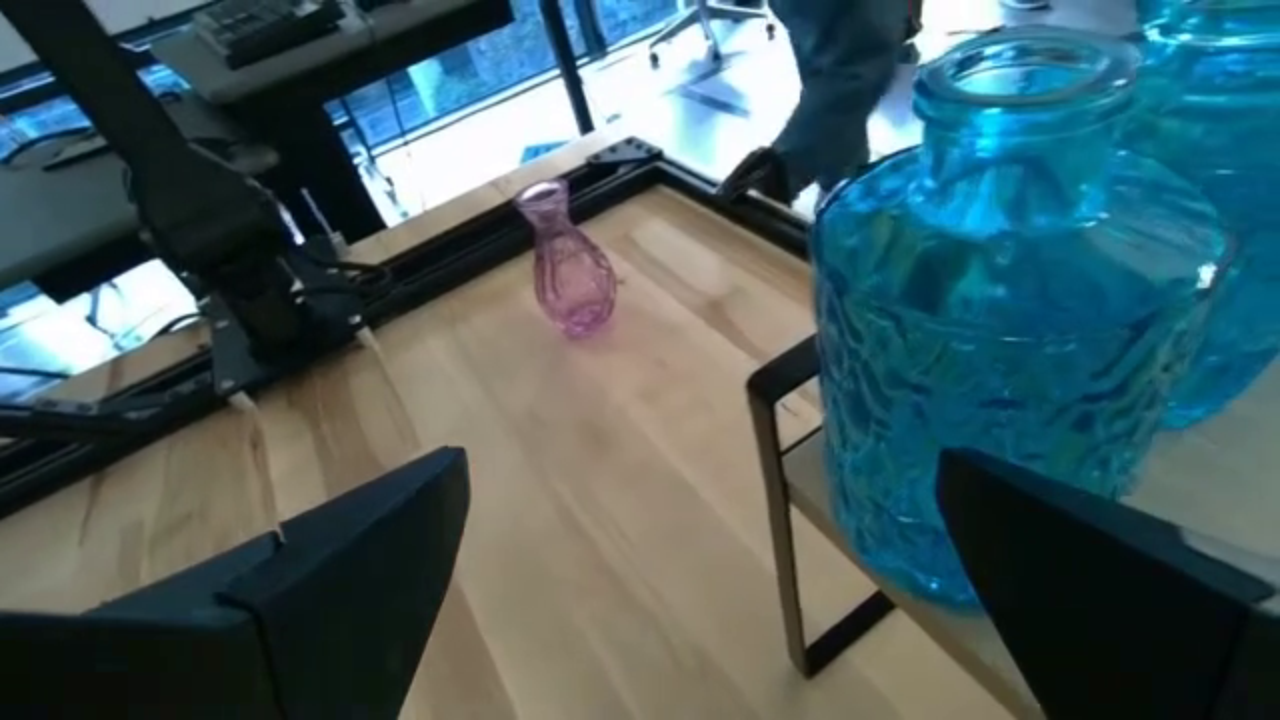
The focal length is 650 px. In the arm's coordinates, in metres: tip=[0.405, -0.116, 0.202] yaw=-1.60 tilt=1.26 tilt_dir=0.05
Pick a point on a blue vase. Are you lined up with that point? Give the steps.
Blue vase: at (1021, 251)
Where the gripper would land if lowered straight down: below the picture
Error right in the picture ≈ 0.053 m
Error up in the picture ≈ 0.014 m
Picture right, in the arm's axes = (cos(yaw), sin(yaw)) = (cos(-1.60), sin(-1.60)) = (-0.029, -1.000)
Picture up, in the arm's axes = (-sin(yaw), cos(yaw)) = (1.000, -0.029)
Move = error right · picture right + error up · picture up = 0.053 · (-0.029, -1.000) + 0.014 · (1.000, -0.029) = (0.012, -0.053) m
New position = tip + move = (0.405, -0.116) + (0.012, -0.053) = (0.417, -0.169) m
Length of the move = √(0.012² + (-0.053)²) = 0.054 m
Lined up (within 0.02 m)? 0.054 ≥ 0.02, so no
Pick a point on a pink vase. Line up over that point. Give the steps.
Pink vase: at (575, 281)
Where the gripper would land if lowered straight down: below the picture
Error right in the picture ≈ -0.103 m
Error up in the picture ≈ 0.322 m
Picture right, in the arm's axes = (cos(yaw), sin(yaw)) = (cos(-1.60), sin(-1.60)) = (-0.029, -1.000)
Picture up, in the arm's axes = (-sin(yaw), cos(yaw)) = (1.000, -0.029)
Move = error right · picture right + error up · picture up = -0.103 · (-0.029, -1.000) + 0.322 · (1.000, -0.029) = (0.325, 0.094) m
New position = tip + move = (0.405, -0.116) + (0.325, 0.094) = (0.730, -0.022) m
Length of the move = √(0.325² + 0.094²) = 0.338 m
Lined up already (within 0.02 m)? 0.338 ≥ 0.02, so no
